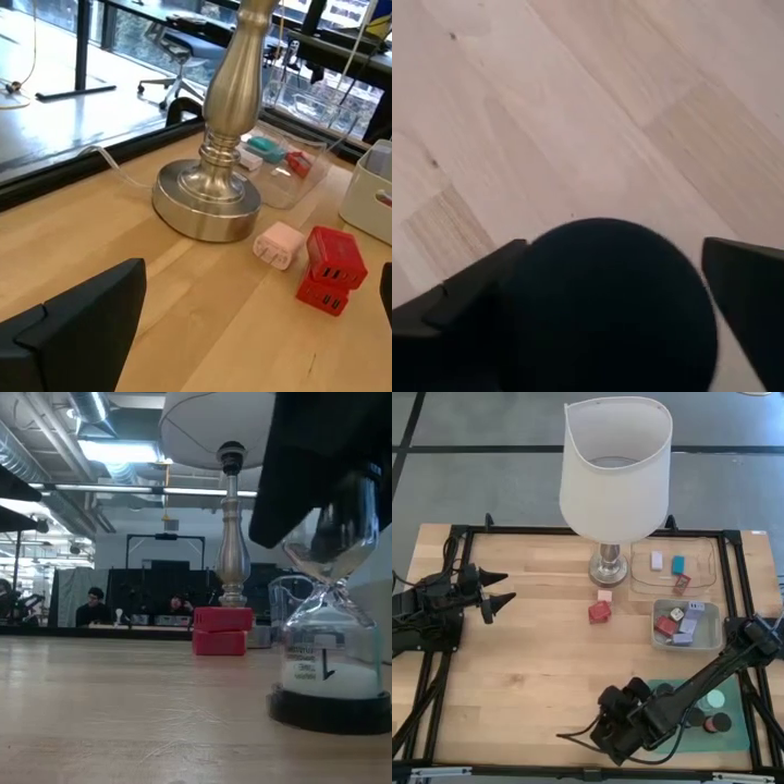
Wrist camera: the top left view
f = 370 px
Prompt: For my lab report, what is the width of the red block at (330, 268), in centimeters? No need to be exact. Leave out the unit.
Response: 5

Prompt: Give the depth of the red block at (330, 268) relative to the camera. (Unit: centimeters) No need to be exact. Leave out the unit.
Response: 34

